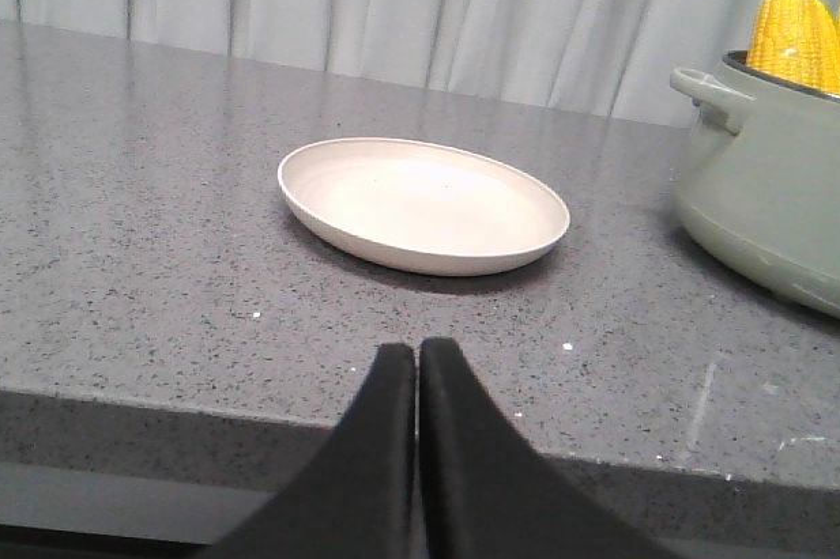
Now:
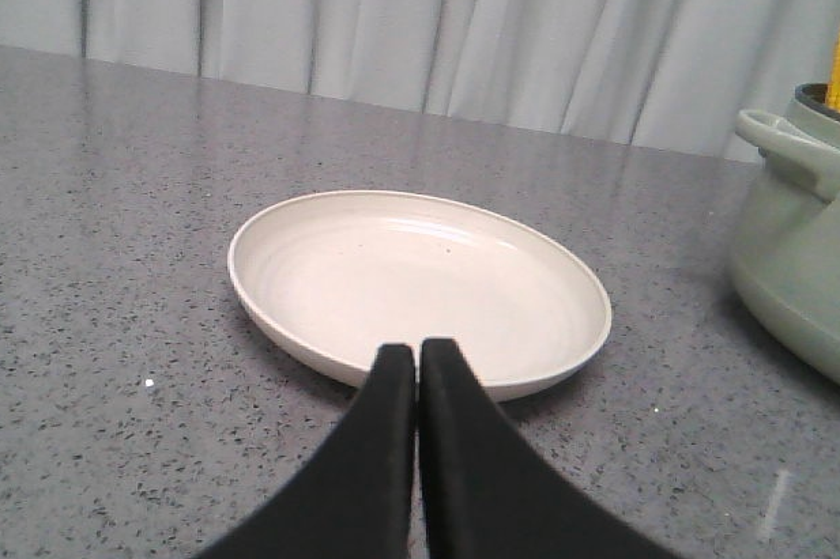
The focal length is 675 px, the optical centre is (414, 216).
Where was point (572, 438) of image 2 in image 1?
[534, 301]
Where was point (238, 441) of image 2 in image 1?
[294, 291]
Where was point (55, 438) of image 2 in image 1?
[167, 283]
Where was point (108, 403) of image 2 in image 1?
[200, 266]
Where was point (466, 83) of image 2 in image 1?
[464, 63]
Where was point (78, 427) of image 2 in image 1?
[181, 280]
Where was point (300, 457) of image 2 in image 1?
[337, 302]
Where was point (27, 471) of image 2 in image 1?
[153, 299]
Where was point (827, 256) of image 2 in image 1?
[734, 176]
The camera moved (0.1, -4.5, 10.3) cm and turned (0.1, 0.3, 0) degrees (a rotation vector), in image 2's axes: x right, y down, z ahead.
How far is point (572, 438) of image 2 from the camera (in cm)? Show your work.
Same point in image 1: (534, 301)
Lens distortion: small
Corrected for the turn = (534, 301) rotated by (-0.1, -0.3, 0) degrees = (530, 302)
Shift in y = 302 - 438 = -136 px
Pixels from centre = 302 - 216 = 86 px
Depth = (focal length * move down - pixels from centre * move ahead) / shift = (675 * (-4.5) - 86 * 10.3) / (-136) = (-3037.5 - 885.8) / (-136) = -3923.3 / (-136) = 28.8 cm
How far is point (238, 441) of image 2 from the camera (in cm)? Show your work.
Same point in image 1: (294, 291)
Lens distortion: small
Corrected for the turn = (294, 291) rotated by (-0.1, -0.3, 0) degrees = (290, 292)
Shift in y = 292 - 441 = -149 px
Pixels from centre = 292 - 216 = 76 px
Depth = (focal length * move down - pixels from centre * move ahead) / shift = (675 * (-4.5) - 76 * 10.3) / (-149) = (-3037.5 - 782.8) / (-149) = -3820.3 / (-149) = 25.6 cm
